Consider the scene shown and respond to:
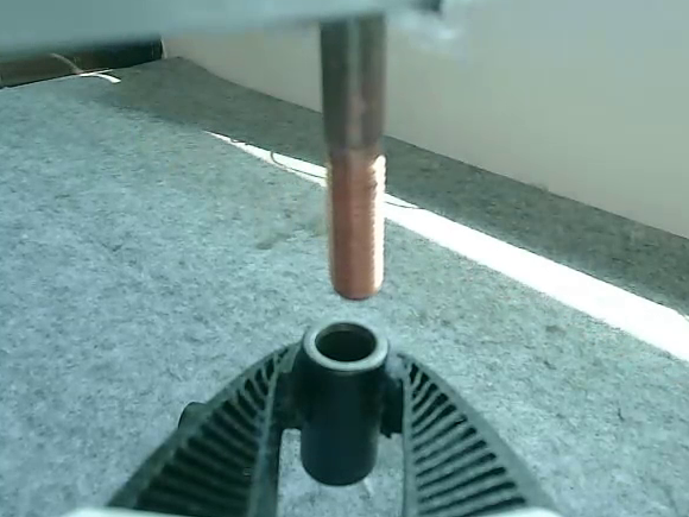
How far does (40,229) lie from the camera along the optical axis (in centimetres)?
36.8

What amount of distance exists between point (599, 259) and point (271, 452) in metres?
0.340

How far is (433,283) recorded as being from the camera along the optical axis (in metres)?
0.338

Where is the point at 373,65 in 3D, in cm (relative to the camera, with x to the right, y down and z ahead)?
(0.4, -2.9, 8.0)

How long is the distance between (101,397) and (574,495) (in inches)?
8.38

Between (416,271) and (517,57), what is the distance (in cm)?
21.3

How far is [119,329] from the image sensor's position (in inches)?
11.46

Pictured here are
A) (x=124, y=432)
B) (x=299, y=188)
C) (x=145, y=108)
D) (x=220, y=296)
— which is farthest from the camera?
(x=145, y=108)

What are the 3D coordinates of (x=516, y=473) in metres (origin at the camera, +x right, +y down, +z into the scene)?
(0.026, 0.033, 0.082)

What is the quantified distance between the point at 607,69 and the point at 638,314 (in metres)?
0.189

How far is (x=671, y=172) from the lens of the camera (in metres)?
0.391

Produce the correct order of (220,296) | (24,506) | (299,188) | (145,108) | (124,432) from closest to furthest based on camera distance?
(24,506)
(124,432)
(220,296)
(299,188)
(145,108)

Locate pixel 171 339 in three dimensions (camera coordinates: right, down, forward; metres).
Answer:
(-0.090, 0.042, 0.286)

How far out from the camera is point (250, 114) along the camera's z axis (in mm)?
567

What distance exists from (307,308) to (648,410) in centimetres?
18.5

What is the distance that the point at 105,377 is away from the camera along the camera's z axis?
0.864 feet

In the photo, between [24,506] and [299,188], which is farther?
[299,188]

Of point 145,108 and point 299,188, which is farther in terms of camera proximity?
point 145,108

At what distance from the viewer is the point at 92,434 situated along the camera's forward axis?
23.7 centimetres

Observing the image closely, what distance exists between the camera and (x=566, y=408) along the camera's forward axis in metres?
0.258

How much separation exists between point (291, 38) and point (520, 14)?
0.255 metres

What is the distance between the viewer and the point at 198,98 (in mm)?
600

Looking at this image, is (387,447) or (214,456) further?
(387,447)
